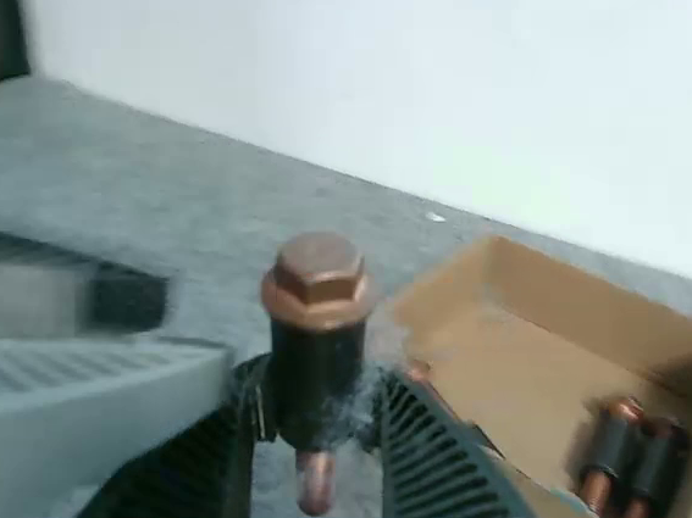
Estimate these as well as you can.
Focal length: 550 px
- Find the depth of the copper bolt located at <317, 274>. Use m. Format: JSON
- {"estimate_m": 0.099}
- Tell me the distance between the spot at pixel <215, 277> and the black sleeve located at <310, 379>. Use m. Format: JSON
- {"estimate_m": 0.274}
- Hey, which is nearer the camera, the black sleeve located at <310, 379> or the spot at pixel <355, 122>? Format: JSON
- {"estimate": "black sleeve located at <310, 379>"}
